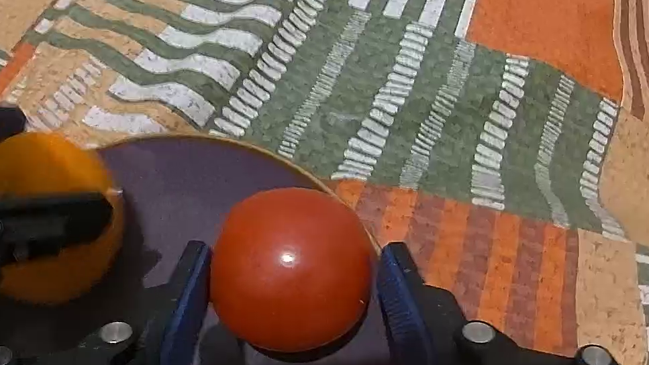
In this photo, the way the dark purple plate at (185, 178) must go, left or right, to reach the red tomato at (290, 270) is right.
to get centred horizontally in the frame, the orange at (46, 167) needs to go right.
The dark purple plate at (185, 178) is the target; the vertical direction the red tomato at (290, 270) needs to travel in the image is up.
Against the red tomato at (290, 270), in depth from the camera, the dark purple plate at (185, 178) is farther.
